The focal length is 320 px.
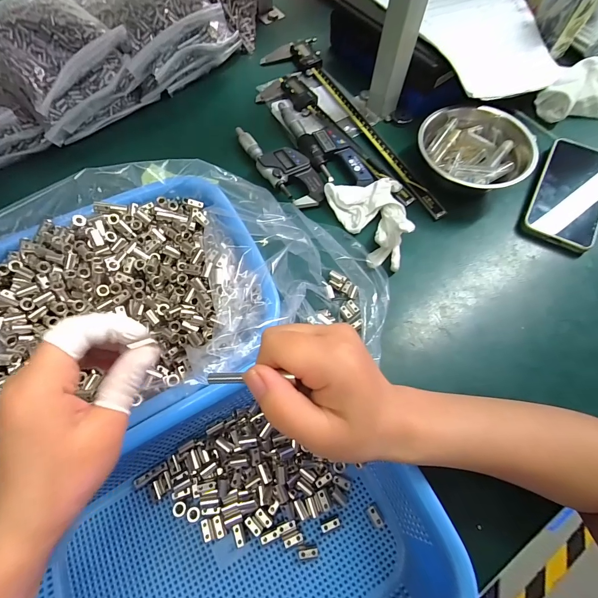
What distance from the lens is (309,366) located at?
0.533 feet

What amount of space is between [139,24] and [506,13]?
0.502 meters

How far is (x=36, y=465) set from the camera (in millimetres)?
158

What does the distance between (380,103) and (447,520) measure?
464mm

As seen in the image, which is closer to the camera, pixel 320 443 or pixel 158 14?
pixel 320 443

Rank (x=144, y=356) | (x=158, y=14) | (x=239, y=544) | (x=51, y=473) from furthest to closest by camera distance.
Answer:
(x=158, y=14) > (x=239, y=544) > (x=144, y=356) > (x=51, y=473)

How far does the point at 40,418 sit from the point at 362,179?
0.376 metres

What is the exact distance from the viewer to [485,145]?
373 millimetres

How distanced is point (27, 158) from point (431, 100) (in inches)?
21.83

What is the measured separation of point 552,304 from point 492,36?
38.3 centimetres

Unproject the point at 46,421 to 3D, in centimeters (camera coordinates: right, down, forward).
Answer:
(-12.3, 5.9, 15.9)

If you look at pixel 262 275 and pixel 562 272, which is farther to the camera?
pixel 562 272

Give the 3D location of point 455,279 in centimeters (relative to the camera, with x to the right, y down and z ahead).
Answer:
(17.1, -2.2, 35.6)

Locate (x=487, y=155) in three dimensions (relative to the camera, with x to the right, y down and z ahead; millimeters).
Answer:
(227, -173, 385)

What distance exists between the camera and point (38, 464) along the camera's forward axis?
0.158 m

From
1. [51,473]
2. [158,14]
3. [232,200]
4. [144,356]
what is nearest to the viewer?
[51,473]

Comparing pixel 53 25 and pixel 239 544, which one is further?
pixel 53 25

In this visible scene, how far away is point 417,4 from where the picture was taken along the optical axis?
330 millimetres

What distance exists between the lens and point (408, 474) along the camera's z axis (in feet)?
0.723

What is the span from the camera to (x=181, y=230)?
0.980ft

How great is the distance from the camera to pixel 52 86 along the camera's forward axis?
0.377 meters

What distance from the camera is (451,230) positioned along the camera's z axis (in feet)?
1.226
